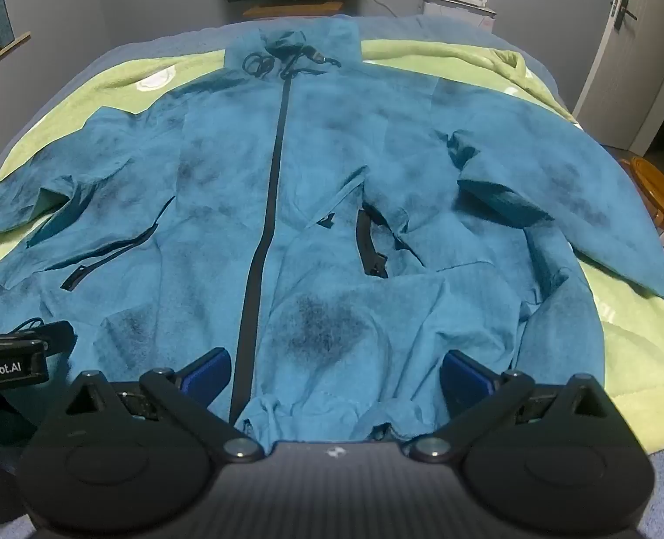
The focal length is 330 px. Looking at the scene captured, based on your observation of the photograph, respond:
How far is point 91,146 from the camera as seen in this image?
432mm

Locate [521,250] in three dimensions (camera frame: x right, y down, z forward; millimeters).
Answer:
(197, -21, 296)

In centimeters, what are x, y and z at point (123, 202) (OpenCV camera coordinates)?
(-29.6, -9.6, 38.6)

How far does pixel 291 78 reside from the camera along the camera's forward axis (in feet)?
1.879

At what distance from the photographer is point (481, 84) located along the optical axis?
0.536m

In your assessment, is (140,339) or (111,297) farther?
(111,297)

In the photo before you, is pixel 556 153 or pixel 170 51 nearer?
pixel 556 153

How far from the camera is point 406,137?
1.482 ft

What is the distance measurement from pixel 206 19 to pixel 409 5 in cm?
130.4

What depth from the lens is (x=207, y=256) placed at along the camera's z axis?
325mm

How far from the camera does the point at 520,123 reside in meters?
0.434

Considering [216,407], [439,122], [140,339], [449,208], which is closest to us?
[216,407]

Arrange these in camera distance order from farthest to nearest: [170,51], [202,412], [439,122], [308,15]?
[308,15] → [170,51] → [439,122] → [202,412]

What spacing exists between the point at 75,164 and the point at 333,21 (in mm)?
640

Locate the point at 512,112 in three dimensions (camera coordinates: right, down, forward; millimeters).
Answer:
(309, -274, 449)

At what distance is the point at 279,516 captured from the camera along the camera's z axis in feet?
0.124

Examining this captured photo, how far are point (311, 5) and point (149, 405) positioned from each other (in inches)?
78.06

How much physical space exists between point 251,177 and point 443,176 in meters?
0.261

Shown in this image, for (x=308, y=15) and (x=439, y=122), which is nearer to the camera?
(x=439, y=122)

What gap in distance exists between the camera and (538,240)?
0.267 m

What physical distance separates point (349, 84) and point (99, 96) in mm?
638

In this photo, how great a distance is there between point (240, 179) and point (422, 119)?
30.0 cm

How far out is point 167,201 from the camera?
0.390 metres
